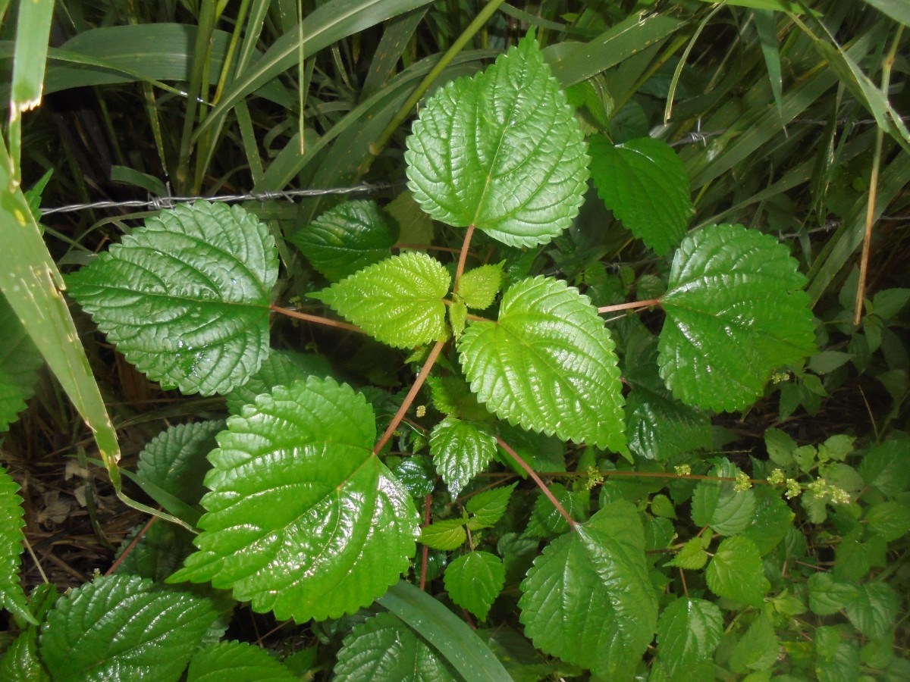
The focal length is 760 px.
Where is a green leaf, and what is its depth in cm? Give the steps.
Position in the image: (303, 506)
Edge pixels: (296, 619), (310, 377)
Apparent span = sqrt((310 - 296)^2 + (619 - 377)^2) = 242 px
True span: about 10.7 cm
Depth = focal length * true span / apparent span = 760 * 10.7 / 242 = 33.6 cm
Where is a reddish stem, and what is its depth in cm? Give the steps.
Position in the image: (409, 396)
Edge pixels: (376, 454), (442, 341)
Apparent span = sqrt((442 - 376)^2 + (454 - 341)^2) = 131 px
True span: about 6.2 cm
Depth = focal length * true span / apparent span = 760 * 6.2 / 131 = 36.0 cm
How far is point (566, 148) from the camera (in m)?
0.377
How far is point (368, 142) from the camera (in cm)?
52.5
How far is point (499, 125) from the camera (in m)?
0.379
